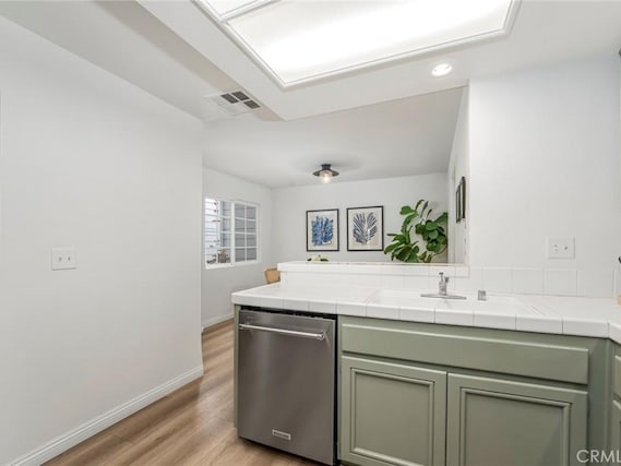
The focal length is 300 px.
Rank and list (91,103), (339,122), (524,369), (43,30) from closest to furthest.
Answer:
1. (524,369)
2. (43,30)
3. (91,103)
4. (339,122)

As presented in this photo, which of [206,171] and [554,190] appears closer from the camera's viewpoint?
[554,190]

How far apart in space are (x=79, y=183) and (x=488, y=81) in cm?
258

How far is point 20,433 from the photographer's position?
1.53m

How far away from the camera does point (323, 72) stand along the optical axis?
186cm

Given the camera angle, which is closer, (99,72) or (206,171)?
(99,72)

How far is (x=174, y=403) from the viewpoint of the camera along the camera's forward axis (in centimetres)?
224

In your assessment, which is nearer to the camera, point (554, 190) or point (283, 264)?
point (554, 190)

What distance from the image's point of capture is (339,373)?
154 centimetres

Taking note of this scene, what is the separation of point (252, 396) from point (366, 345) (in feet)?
2.52

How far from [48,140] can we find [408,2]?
6.72 feet

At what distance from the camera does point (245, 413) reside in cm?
176

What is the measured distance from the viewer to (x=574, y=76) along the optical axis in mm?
1706

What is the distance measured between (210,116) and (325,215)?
3.47 meters

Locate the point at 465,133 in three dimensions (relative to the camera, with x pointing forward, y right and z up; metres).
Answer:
(2.14, 1.09, 0.70)

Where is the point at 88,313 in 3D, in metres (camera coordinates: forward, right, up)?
(1.86, -1.39, -0.51)

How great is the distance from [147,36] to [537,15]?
1.91 meters

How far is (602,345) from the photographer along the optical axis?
1.16 meters

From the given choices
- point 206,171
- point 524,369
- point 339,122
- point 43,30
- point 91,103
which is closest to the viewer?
point 524,369

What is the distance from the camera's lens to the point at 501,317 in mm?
1257

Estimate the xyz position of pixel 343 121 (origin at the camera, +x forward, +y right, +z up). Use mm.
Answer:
(2867, 311, 1061)

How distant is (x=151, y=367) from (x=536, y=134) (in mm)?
3024

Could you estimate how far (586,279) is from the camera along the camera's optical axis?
5.50ft
